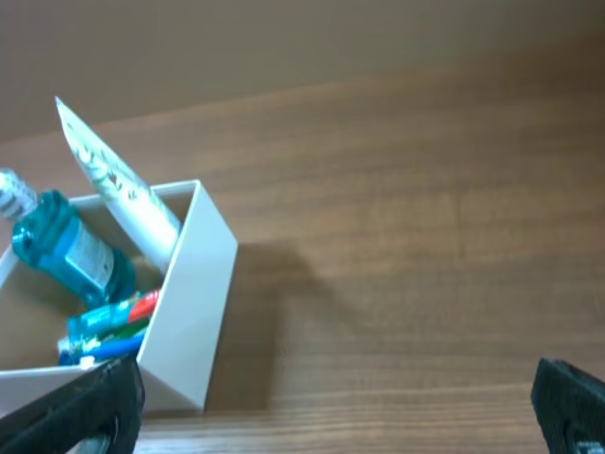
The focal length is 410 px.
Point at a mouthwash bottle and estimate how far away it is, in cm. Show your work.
Location: (56, 245)
Edges: (29, 265), (77, 215)
Size in pixels = √((77 − 29)² + (265 − 215)²) = 69 px
Real size ≈ 6.0 cm
Distance from the camera = focal length × real size ÷ size in pixels = 410 × 6.0 ÷ 69 = 35.7 cm
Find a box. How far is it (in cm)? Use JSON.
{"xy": [8, 329], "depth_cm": 36.5}
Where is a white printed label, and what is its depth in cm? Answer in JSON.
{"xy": [90, 256], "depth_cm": 39.4}
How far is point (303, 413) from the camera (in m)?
0.337
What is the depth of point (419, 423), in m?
0.316
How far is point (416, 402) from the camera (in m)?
0.326
